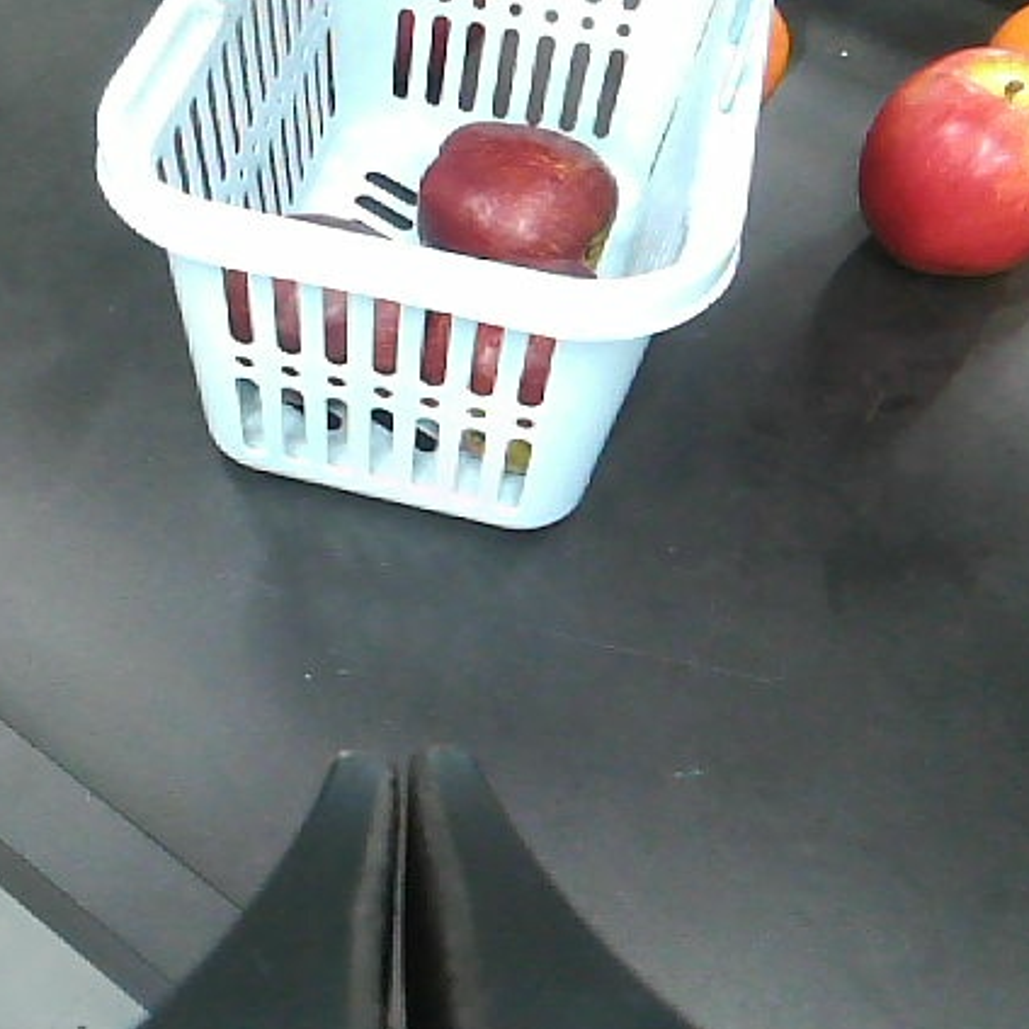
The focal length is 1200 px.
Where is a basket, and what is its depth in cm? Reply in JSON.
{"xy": [387, 367], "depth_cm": 41.1}
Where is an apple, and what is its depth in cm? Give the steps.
Location: (979, 149)
Edges: (978, 47), (978, 273)
Span in the image = 273 - 47 = 226 px
True span: about 9.8 cm
Depth = focal length * true span / span in the image = 1200 * 9.8 / 226 = 52.0 cm
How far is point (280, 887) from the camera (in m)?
0.090
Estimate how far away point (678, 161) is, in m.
0.459
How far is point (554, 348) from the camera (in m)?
0.374
